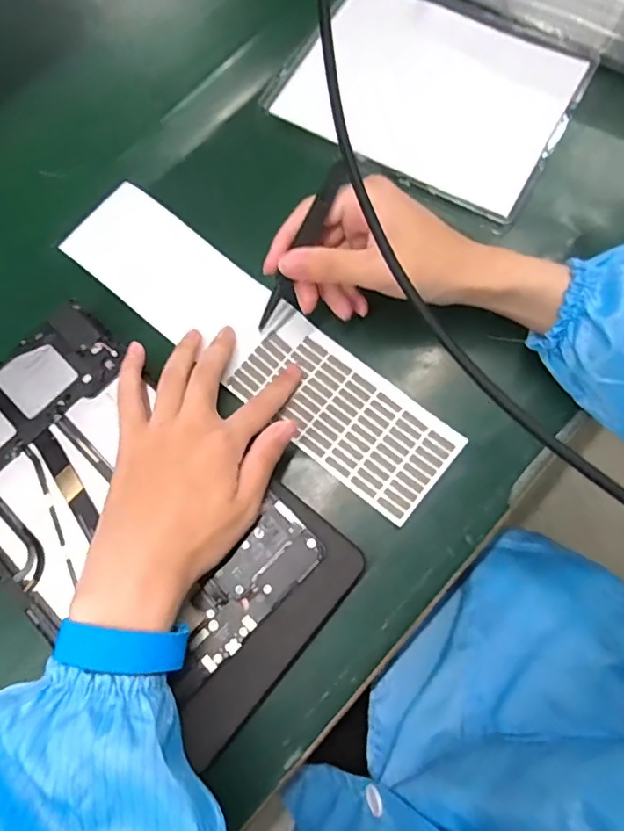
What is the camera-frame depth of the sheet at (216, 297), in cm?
37.4
